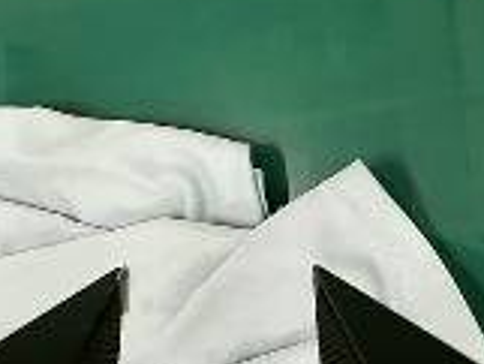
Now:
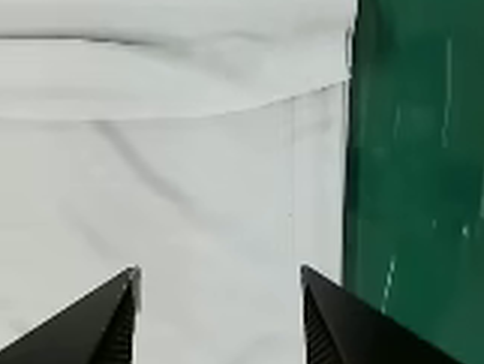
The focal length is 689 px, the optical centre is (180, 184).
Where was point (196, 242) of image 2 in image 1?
[292, 255]
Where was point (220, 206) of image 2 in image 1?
[312, 218]
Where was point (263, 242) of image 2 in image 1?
[354, 250]
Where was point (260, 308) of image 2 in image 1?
hidden
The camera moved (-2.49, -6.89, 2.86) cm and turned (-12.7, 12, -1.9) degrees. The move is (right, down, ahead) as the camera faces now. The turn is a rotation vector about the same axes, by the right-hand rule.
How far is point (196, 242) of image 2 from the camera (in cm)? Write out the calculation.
In image 1: (292, 255)
Lens distortion: small
With the camera's turn undone = (292, 255) rotated by (12.7, -12, 1.9) degrees = (146, 102)
Shift in y = 102 − 242 = -140 px
Pixels from centre = 102 − 184 = -82 px
Depth = (focal length × move down − pixels from centre × move ahead) ÷ shift = (689 × (-6.89) − (-82) × 2.86) ÷ (-140) = (-4747.21 − (-234.52)) ÷ (-140) = -4512.69 ÷ (-140) = 32.2 cm
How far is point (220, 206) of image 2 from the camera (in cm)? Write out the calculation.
In image 1: (312, 218)
Lens distortion: small
With the camera's turn undone = (312, 218) rotated by (12.7, -12, 1.9) degrees = (168, 66)
Shift in y = 66 − 206 = -140 px
Pixels from centre = 66 − 184 = -118 px
Depth = (focal length × move down − pixels from centre × move ahead) ÷ shift = (689 × (-6.89) − (-118) × 2.86) ÷ (-140) = (-4747.21 − (-337.48)) ÷ (-140) = -4409.73 ÷ (-140) = 31.5 cm
